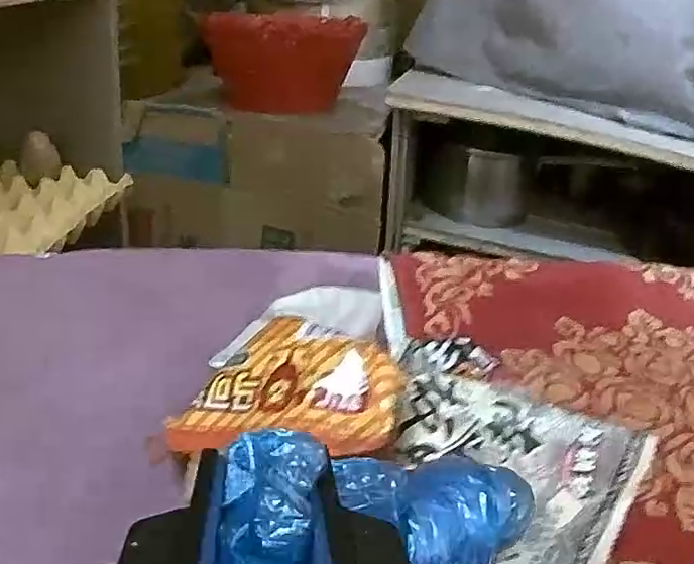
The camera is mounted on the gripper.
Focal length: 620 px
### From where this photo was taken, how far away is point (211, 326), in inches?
approx. 15.4 inches

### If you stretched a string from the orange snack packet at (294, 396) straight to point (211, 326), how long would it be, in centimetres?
approx. 17.9 centimetres

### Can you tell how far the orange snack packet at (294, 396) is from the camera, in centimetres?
approx. 22.6 centimetres

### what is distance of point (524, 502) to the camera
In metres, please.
approx. 0.158 metres

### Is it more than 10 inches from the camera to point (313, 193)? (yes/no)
yes

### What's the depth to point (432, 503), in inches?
approx. 5.4 inches

